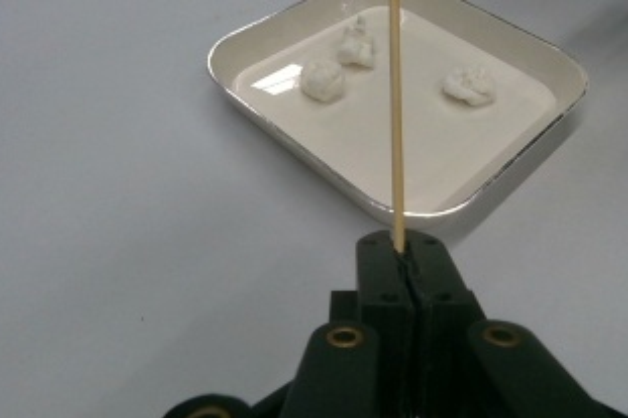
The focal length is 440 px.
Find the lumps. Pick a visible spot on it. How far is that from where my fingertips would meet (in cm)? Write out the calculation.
Where the fingertips would meet: at (387, 271), depth ≈ 11.4 cm
Lumps: at (322, 79), depth ≈ 21.4 cm
Forward = object depth - fingertip depth = 21.4 - 11.4 = 10.0 cm
Right of the fingertips ≈ -2.3 cm
Down from the fingertips ≈ -8.7 cm
Straight-line distance = √(forward² + right² + down²) = √(10.0² + (-2.3)² + (-8.7)²) = 13.5 cm
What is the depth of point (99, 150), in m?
0.199
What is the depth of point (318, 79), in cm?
21.4
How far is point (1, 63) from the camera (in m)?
0.230
